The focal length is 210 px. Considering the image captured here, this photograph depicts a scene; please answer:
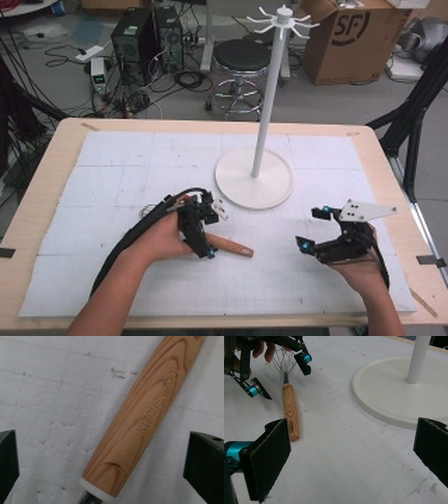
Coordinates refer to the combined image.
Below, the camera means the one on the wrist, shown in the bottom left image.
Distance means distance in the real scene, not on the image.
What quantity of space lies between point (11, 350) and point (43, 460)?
0.232 feet

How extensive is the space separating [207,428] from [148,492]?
4.8 cm

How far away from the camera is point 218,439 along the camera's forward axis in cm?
9.4

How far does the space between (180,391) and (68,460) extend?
76 millimetres

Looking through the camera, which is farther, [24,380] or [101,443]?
[24,380]

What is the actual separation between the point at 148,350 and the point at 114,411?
4.2cm

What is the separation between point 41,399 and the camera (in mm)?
121

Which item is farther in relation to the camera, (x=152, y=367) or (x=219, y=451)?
(x=152, y=367)

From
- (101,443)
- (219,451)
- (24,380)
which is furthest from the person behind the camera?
(24,380)

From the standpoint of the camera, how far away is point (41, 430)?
118 millimetres

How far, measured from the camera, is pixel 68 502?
0.373 ft

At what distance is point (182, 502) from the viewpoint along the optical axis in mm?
119

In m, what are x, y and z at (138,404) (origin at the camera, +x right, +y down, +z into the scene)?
(0.012, -0.007, 0.104)

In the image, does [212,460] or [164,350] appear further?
[164,350]

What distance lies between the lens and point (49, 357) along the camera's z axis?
12.5 cm

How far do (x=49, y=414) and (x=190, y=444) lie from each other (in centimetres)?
7.6

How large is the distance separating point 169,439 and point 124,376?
0.045 m

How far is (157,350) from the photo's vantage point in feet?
0.377

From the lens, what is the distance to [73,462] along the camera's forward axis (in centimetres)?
11.7

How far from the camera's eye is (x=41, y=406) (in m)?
0.120

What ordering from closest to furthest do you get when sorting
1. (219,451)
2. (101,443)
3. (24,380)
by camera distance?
(219,451)
(101,443)
(24,380)

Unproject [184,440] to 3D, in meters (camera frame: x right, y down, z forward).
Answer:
(0.040, 0.012, 0.124)

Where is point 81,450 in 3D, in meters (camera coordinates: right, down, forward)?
(-0.018, 0.017, 0.119)
